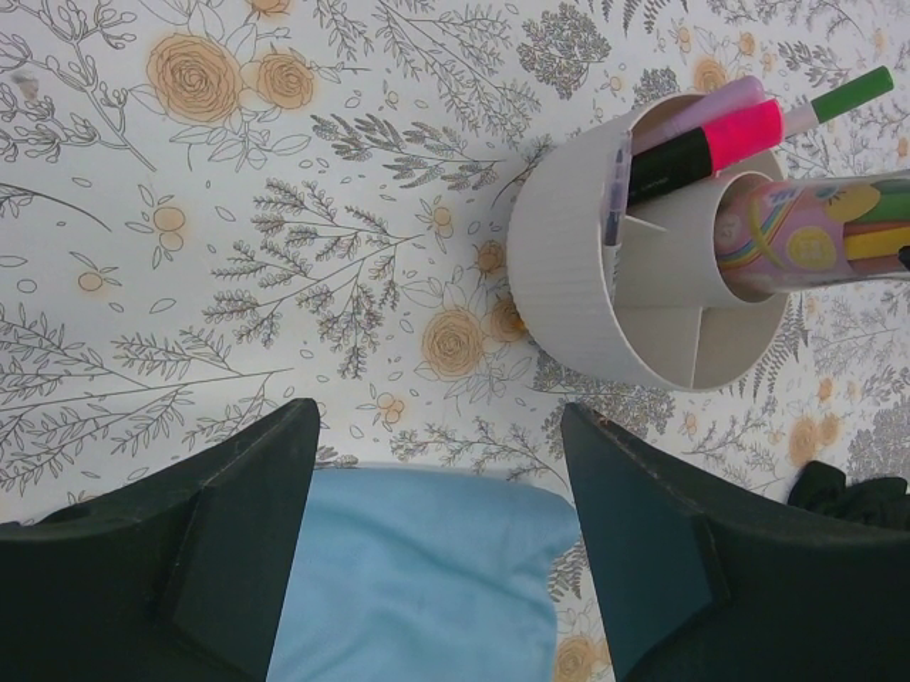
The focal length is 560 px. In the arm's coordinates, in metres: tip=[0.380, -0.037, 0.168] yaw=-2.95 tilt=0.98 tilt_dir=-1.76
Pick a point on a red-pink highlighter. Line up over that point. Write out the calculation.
Red-pink highlighter: pixel (718, 142)
Going straight down, the gripper lands at: (298, 381)
Gap right in the image ≈ 0.160 m
Gap up in the image ≈ 0.112 m
Image right, in the arm's axes = (cos(yaw), sin(yaw)) = (cos(-2.95), sin(-2.95)) = (-0.982, -0.190)
Image up, in the arm's axes = (-sin(yaw), cos(yaw)) = (0.190, -0.982)
Move = gap right × image right + gap up × image up = 0.160 × (-0.982, -0.190) + 0.112 × (0.190, -0.982) = (-0.136, -0.140) m
New position = tip + move = (0.380, -0.037) + (-0.136, -0.140) = (0.244, -0.177) m
Length of the move = √((-0.136)² + (-0.140)²) = 0.195 m
Lined up already (within 0.02 m)? 0.195 ≥ 0.02, so no
